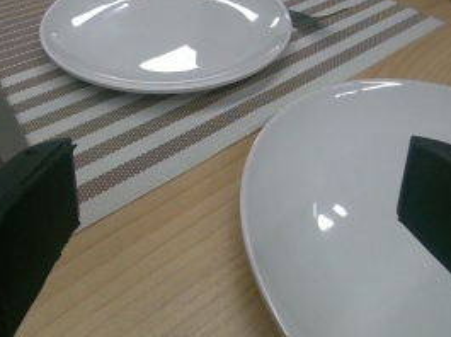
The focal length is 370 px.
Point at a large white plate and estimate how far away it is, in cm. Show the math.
Location: (155, 29)
Opposite edges: (39, 30), (290, 30)
Size in the image = 290 - 39 = 251 px
Actual size ≈ 19.3 cm
Depth = focal length × actual size / size in the image = 370 × 19.3 / 251 = 28.5 cm
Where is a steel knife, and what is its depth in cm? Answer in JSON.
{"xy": [2, 131], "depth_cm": 22.4}
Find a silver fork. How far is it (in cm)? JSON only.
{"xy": [302, 19], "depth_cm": 33.5}
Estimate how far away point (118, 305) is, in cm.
15.8
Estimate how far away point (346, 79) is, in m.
0.274
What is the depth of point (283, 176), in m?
0.192
